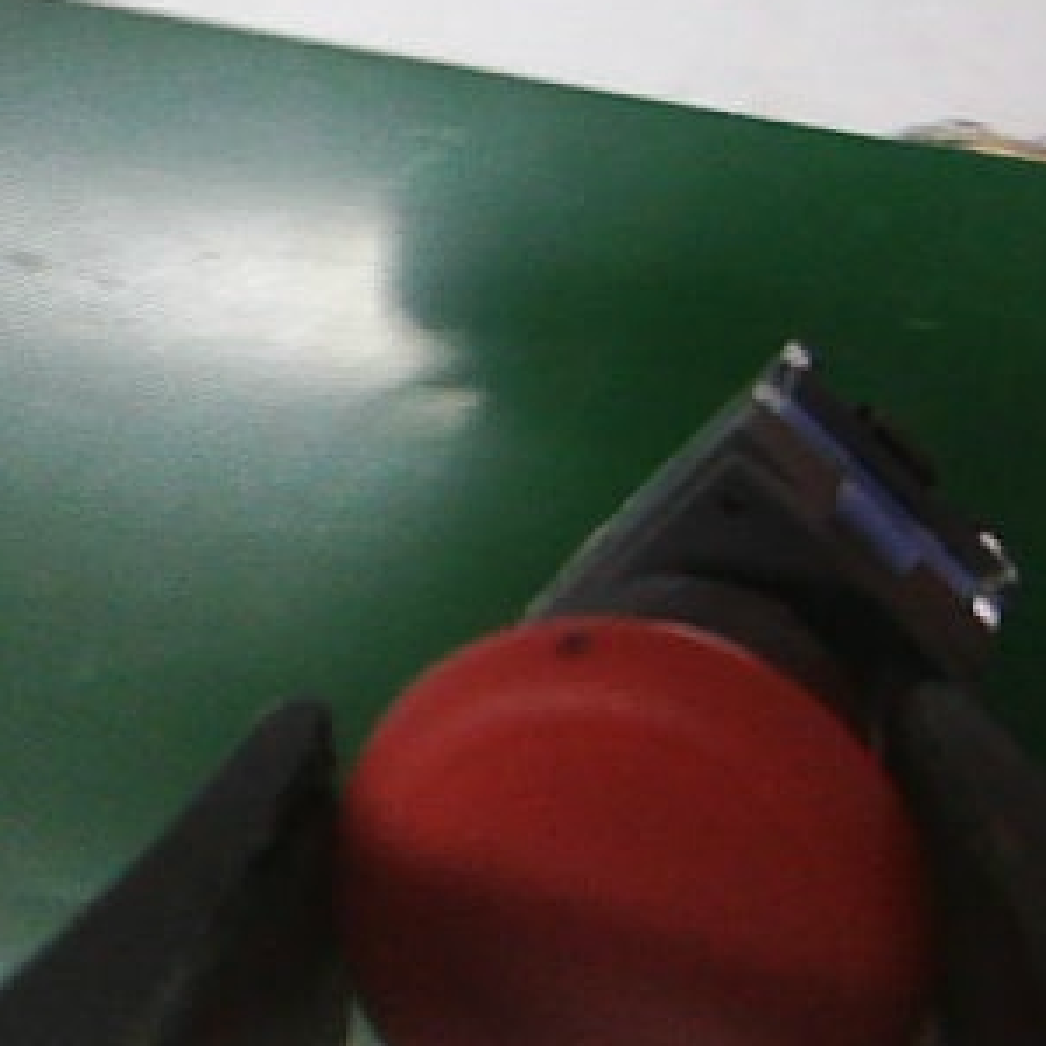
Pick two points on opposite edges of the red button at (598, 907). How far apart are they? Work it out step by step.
Actual span ≈ 3.3 cm
Edge pixels: (344, 907), (925, 907)
Span in the image = 925 - 344 = 581 px
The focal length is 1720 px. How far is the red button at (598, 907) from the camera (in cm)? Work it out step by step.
Distance from the camera = focal length · actual span / span in the image = 1720 · 3.3 / 581 = 9.8 cm
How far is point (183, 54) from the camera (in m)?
0.250
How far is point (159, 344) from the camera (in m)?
0.252
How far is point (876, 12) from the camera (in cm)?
32.8
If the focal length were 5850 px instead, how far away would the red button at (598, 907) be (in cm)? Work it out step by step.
Distance from the camera = focal length · actual span / span in the image = 5850 · 3.3 / 581 = 33.2 cm
